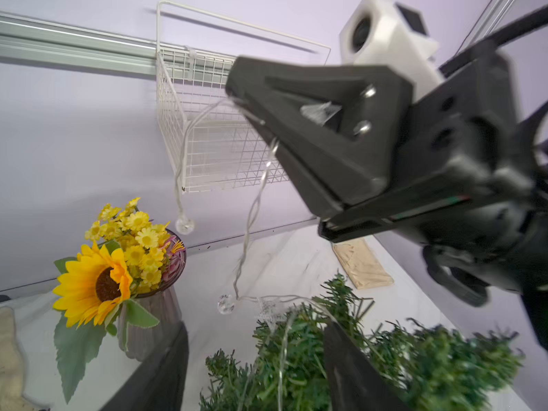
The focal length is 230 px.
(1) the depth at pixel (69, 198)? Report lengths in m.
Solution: 0.350 m
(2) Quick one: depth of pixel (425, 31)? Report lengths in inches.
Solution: 5.9 in
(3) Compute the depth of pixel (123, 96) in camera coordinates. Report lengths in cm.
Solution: 29.9 cm
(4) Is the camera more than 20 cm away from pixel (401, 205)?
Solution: No
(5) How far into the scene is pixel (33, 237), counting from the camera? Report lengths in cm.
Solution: 36.0 cm
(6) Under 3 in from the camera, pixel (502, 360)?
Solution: No
